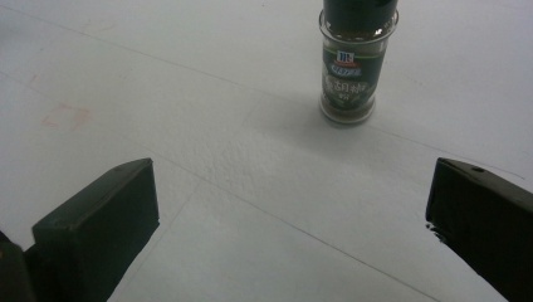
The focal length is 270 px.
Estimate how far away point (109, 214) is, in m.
0.065
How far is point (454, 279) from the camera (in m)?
0.148
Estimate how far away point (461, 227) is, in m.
0.079
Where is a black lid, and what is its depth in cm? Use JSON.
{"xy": [352, 15], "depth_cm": 13.6}
